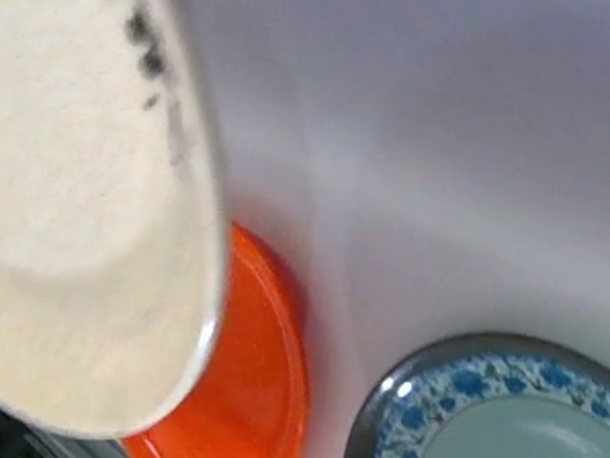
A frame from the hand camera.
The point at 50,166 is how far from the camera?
around 171 mm
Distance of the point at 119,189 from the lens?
around 158 mm
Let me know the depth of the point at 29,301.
around 192 mm
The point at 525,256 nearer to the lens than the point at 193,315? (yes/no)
no
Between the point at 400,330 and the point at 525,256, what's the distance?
around 61 mm
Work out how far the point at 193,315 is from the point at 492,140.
around 160 mm
